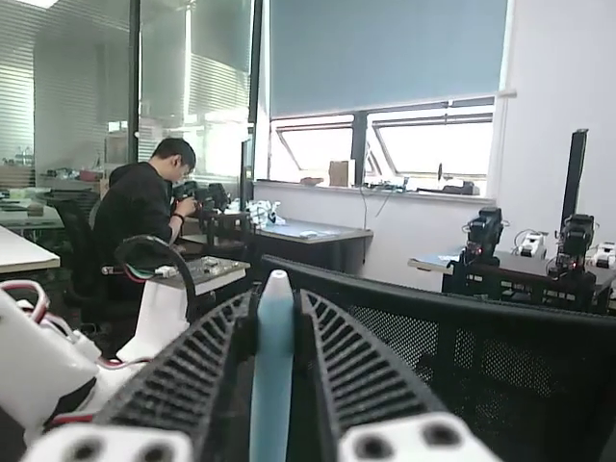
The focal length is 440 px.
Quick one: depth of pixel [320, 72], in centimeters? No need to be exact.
302 centimeters.
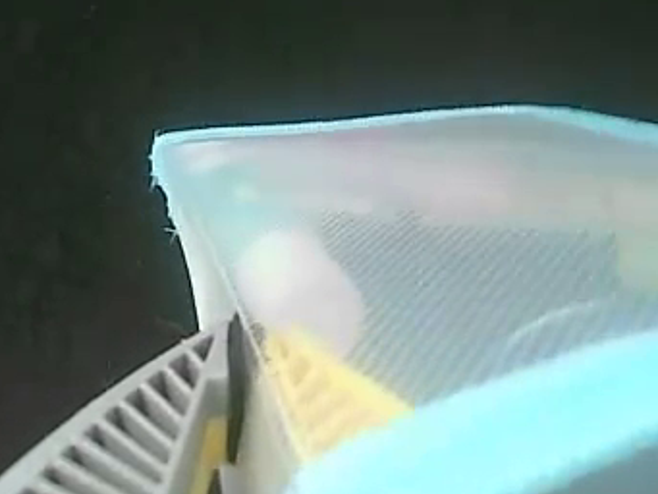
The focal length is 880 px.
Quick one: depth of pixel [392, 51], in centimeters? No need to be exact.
32 centimeters.
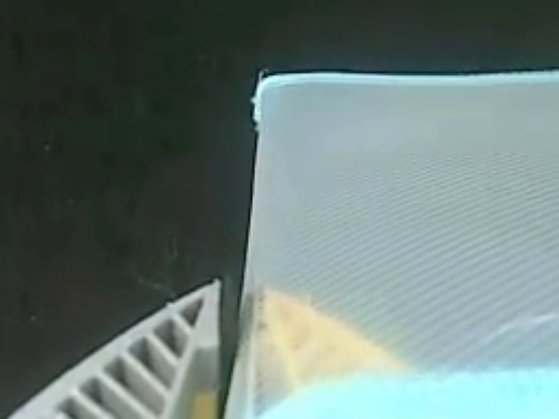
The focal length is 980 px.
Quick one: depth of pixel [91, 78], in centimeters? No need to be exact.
30 centimeters.
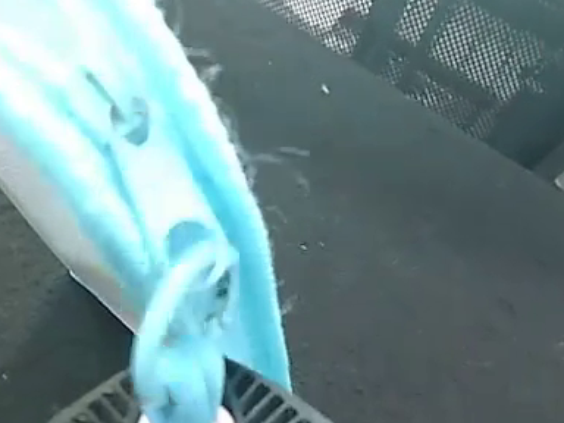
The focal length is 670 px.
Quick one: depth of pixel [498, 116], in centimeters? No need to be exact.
52 centimeters.
